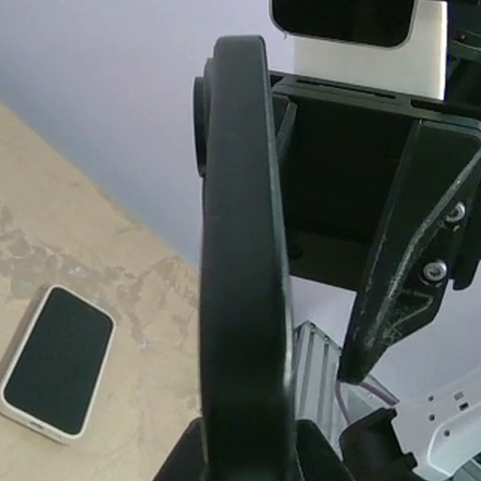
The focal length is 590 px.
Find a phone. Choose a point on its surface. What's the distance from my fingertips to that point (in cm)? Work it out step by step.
Where the fingertips would meet: pixel (253, 451), depth ≈ 9.5 cm
Phone: pixel (45, 392), depth ≈ 46.8 cm
Forward = object depth - fingertip depth = 46.8 - 9.5 = 37.3 cm
Right of the fingertips ≈ -16.2 cm
Down from the fingertips ≈ 8.4 cm
Straight-line distance = √(forward² + right² + down²) = √(37.3² + (-16.2)² + 8.4²) = 41.5 cm
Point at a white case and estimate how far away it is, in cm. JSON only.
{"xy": [2, 407], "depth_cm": 43.7}
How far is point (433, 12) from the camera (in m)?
0.171
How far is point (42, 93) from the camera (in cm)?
77.5
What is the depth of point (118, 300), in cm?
61.8
